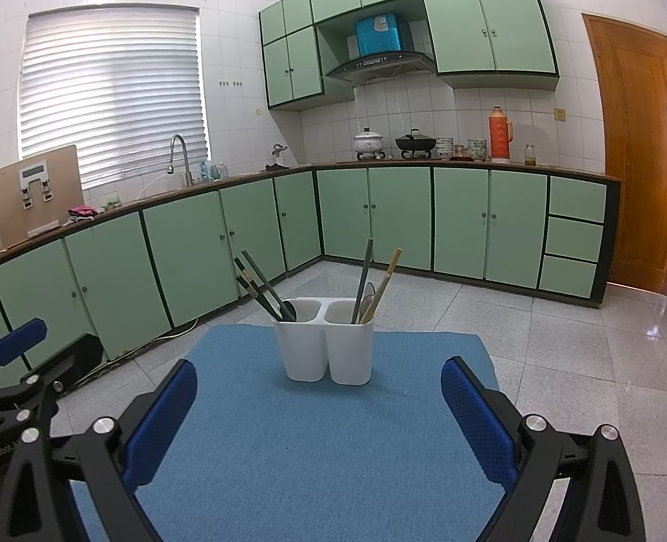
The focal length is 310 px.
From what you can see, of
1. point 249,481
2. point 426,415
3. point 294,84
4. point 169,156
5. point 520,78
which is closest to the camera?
point 249,481

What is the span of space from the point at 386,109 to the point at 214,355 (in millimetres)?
2406

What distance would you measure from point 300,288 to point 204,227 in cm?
78.2

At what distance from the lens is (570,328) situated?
124.6cm

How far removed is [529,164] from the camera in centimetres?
142.1

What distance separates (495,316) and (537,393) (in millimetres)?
617

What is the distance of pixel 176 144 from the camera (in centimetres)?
180.0

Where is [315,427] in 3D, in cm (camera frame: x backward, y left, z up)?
(-38.8, 2.4, -22.0)

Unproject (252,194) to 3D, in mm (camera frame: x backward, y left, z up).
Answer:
(-1840, 510, 488)

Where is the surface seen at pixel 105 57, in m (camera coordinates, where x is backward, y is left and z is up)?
(-1.192, 1.495, 1.442)

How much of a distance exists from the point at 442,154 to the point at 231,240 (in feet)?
4.673

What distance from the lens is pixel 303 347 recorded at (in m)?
0.448

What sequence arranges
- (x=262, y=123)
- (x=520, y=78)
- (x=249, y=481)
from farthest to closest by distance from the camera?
(x=262, y=123) → (x=520, y=78) → (x=249, y=481)

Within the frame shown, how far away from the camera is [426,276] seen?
2051 mm

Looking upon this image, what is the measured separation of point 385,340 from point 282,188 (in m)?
1.711

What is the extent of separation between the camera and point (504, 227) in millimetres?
1585

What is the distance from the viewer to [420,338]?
1.867 feet

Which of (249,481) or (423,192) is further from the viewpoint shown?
(423,192)

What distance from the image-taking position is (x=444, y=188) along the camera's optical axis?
5.702 feet

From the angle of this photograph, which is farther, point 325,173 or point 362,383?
point 325,173

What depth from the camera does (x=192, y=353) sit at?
22.38 inches

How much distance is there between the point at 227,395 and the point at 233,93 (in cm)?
245.9

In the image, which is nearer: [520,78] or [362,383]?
[362,383]
